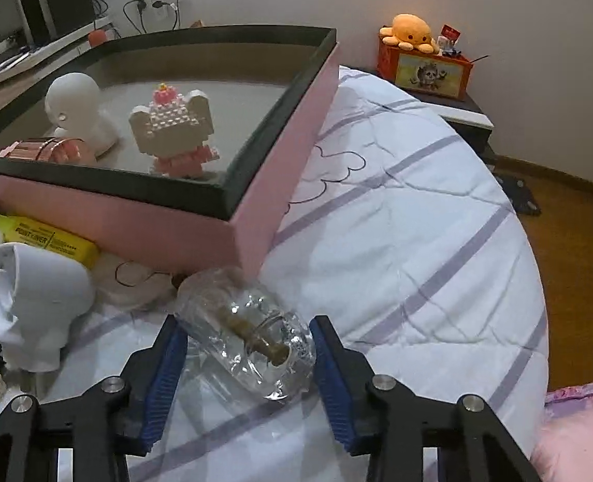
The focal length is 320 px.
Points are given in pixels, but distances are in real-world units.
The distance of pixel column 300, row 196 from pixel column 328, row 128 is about 3.0 inches.
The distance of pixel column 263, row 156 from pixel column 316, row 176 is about 2.7 inches.
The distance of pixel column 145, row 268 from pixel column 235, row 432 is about 3.5 inches.
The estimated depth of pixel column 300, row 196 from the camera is 6.9 inches.
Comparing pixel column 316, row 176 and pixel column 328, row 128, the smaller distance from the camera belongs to pixel column 316, row 176.
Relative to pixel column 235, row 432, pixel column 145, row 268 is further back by 1.9 inches.
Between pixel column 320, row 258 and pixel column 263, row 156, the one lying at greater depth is pixel column 320, row 258.
